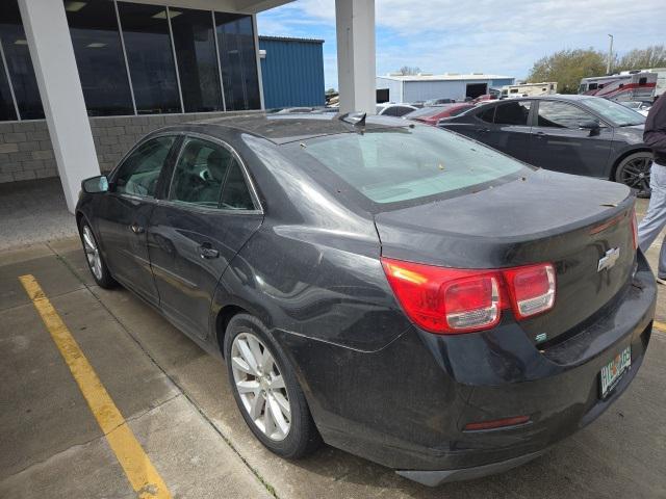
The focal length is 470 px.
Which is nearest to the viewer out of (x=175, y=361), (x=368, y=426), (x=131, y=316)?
(x=368, y=426)

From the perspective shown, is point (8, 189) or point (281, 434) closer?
point (281, 434)

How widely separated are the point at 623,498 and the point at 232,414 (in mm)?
1892

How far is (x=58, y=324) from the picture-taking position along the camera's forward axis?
378 centimetres

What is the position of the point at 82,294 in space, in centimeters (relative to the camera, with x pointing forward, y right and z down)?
(436, -233, 42)

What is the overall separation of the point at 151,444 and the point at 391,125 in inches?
89.5

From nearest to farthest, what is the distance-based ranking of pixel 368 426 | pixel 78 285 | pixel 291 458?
pixel 368 426 < pixel 291 458 < pixel 78 285

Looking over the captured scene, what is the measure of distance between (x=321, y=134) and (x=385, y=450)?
1623mm

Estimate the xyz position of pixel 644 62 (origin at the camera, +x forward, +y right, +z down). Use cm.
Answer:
(6975, 4643, -2783)

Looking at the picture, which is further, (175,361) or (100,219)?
(100,219)

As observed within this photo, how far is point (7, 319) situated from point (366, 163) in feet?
11.3

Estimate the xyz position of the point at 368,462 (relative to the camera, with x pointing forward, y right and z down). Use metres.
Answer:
(2.22, 0.17, 1.01)

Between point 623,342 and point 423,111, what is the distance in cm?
1049

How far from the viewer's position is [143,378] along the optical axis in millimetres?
2984

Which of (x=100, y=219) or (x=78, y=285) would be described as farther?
(x=78, y=285)

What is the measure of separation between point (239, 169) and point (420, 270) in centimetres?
120

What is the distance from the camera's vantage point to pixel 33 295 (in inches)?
173

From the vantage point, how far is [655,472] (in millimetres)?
2094

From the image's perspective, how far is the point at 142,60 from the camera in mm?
10836

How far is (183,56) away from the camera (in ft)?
37.8

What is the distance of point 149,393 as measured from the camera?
2830 mm

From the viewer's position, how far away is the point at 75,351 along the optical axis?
335cm

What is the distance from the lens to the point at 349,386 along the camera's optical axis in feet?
5.82
